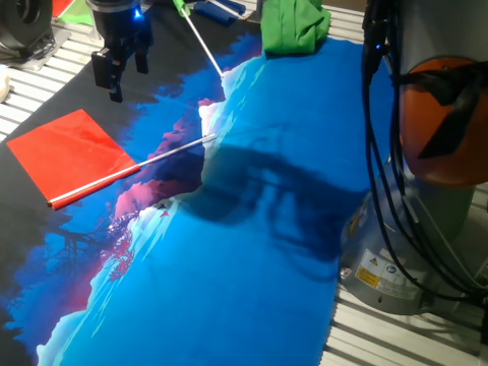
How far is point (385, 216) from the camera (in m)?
0.675
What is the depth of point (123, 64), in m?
0.753
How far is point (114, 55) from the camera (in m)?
0.736
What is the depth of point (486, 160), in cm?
47.1
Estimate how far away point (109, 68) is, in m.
0.727
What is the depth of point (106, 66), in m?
0.719
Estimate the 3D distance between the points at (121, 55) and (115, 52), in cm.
1.6
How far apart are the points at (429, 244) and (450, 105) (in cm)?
25.1
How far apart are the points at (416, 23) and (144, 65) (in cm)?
48.1
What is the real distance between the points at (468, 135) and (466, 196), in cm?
7.3
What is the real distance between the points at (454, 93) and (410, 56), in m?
0.060
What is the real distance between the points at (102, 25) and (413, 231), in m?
0.541
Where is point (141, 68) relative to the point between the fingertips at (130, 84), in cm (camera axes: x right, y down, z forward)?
1.8, -3.3, 1.9
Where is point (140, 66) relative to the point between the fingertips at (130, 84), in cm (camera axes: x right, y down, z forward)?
1.6, -3.7, 1.7
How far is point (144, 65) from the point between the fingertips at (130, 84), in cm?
4.5
